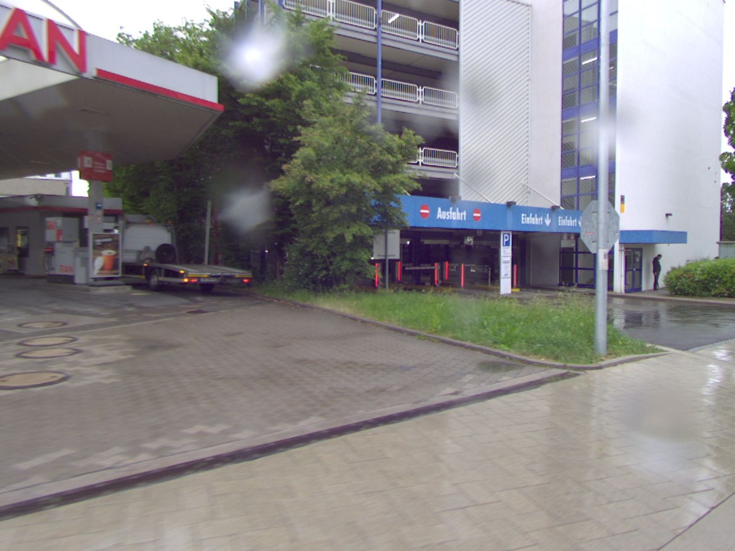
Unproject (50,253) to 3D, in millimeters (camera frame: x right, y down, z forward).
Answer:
(-9871, -651, 17359)

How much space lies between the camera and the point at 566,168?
28708mm

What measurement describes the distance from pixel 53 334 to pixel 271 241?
1147 cm

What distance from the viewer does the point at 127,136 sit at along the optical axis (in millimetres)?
17311

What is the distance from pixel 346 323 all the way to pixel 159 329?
3.42 meters

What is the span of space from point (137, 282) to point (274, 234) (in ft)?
17.0

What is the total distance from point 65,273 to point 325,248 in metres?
8.64

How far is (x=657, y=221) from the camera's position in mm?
28155

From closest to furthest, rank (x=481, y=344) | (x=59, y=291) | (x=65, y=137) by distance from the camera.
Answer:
(x=481, y=344)
(x=59, y=291)
(x=65, y=137)

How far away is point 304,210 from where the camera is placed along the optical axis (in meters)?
15.3

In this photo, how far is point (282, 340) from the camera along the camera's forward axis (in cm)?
869

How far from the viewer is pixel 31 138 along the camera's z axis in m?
17.7

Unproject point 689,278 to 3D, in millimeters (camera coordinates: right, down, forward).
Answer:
(13489, 102, 22822)

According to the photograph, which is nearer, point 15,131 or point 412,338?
point 412,338

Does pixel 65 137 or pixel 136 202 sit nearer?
pixel 65 137

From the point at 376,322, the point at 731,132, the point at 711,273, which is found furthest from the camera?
the point at 731,132

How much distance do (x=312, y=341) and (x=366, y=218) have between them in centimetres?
731

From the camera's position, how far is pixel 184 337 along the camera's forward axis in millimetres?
8878

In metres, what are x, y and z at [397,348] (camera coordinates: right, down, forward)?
(0.44, 1.04, 8.17)

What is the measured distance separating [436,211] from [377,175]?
5.80m

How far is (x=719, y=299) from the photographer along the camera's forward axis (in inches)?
811

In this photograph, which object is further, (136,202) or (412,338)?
(136,202)

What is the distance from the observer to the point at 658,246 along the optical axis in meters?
28.2
